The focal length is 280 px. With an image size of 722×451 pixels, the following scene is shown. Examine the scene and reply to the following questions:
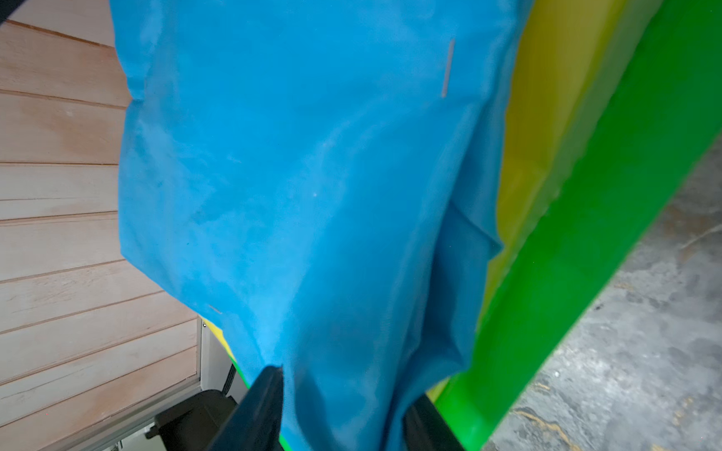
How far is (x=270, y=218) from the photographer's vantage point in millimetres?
116

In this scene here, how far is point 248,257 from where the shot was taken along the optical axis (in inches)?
5.04

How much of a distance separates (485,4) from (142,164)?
197 millimetres

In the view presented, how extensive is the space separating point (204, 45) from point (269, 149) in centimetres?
5.9

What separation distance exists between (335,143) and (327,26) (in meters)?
0.033

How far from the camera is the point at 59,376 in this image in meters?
0.383

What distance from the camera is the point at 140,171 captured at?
17.2cm

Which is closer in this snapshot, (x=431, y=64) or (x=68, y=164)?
(x=431, y=64)

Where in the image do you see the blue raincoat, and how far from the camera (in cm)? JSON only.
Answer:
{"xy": [299, 169], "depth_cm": 10.3}

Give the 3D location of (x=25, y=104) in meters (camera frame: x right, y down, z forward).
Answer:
(-0.371, -0.125, 0.280)

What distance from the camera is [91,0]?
0.968 ft

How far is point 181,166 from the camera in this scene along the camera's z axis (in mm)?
147

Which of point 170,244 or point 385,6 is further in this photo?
point 170,244

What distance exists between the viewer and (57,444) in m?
0.402

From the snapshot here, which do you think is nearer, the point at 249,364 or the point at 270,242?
the point at 270,242

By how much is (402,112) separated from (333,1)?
3.9cm

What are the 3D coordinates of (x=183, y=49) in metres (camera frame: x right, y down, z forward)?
(-0.087, -0.080, 0.129)

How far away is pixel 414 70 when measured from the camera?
7.3 centimetres
